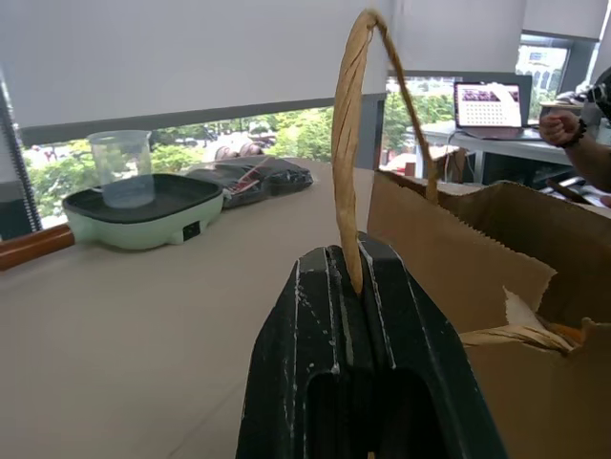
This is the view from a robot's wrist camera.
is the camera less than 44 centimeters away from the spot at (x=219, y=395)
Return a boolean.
True

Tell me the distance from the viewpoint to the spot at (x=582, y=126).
About 89.5 centimeters.

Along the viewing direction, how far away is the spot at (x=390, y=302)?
6.4 centimeters, roughly.

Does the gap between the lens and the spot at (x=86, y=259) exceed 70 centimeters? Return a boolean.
False

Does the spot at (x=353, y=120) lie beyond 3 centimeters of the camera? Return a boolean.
True

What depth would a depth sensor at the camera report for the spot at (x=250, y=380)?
Maybe 6.0 centimeters.

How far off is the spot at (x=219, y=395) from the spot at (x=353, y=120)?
It comes to 23.2 centimeters.

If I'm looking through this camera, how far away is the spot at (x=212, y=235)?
The depth is 48.8 centimeters.

